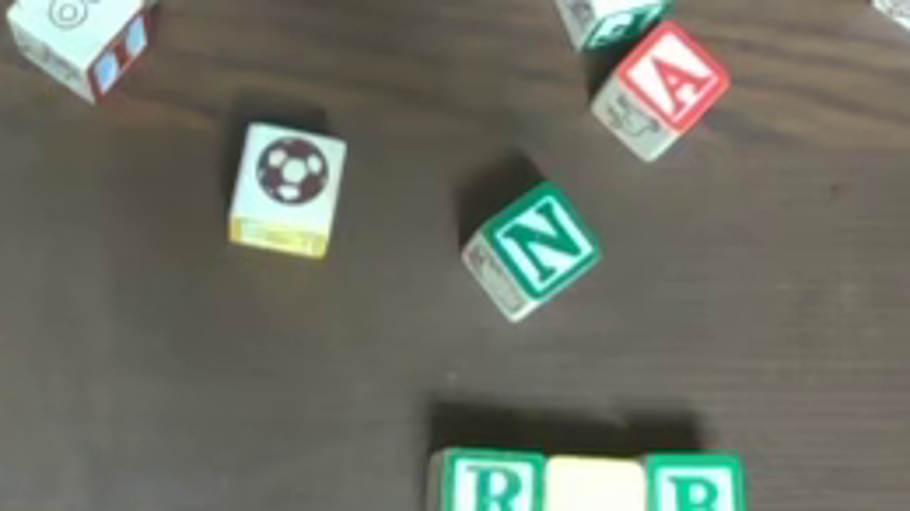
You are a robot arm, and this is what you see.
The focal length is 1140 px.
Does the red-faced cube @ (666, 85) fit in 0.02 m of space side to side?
No.
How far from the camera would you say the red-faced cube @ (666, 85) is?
The camera is 37.0 cm from the red-faced cube @ (666, 85).
